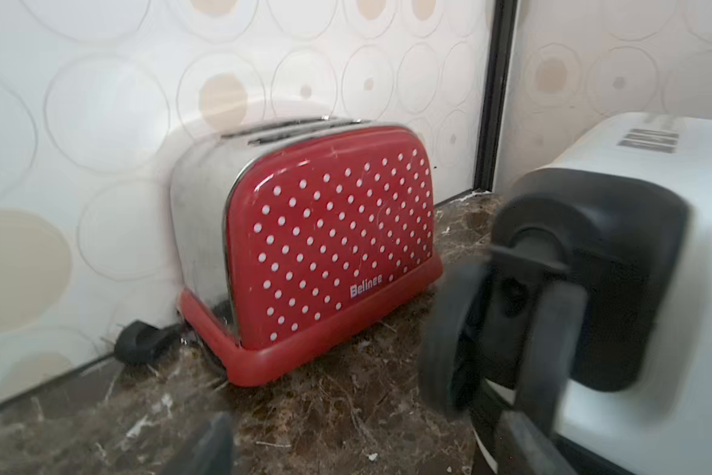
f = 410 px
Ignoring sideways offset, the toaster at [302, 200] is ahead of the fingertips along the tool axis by 25 cm.
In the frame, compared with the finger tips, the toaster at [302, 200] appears higher.
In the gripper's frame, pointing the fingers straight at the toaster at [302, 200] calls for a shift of 5 cm left and 7 cm down.
